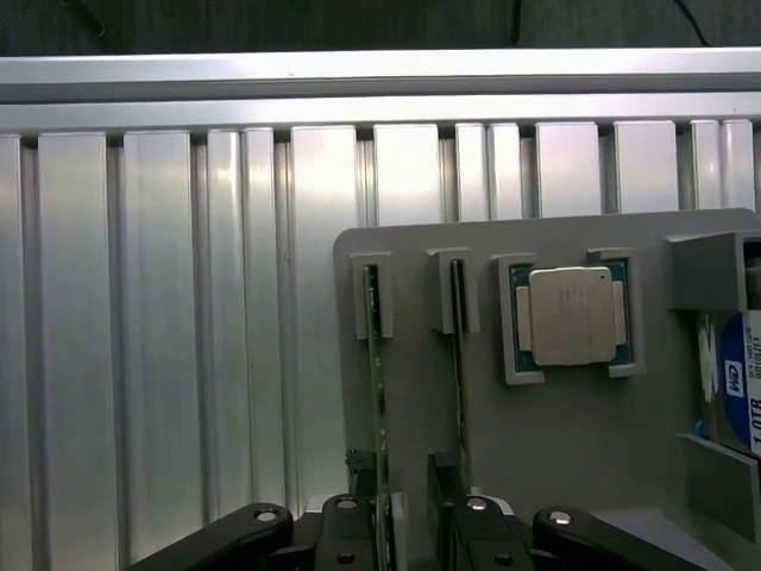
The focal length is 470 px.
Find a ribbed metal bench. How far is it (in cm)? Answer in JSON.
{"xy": [180, 357], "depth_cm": 22.0}
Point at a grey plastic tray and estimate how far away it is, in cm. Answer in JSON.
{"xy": [559, 441], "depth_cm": 22.0}
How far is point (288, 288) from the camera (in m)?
0.225
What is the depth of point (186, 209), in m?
0.222
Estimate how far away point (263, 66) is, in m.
0.226
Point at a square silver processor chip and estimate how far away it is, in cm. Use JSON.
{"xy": [573, 315], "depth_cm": 20.6}
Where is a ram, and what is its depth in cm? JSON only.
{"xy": [377, 381], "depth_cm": 20.0}
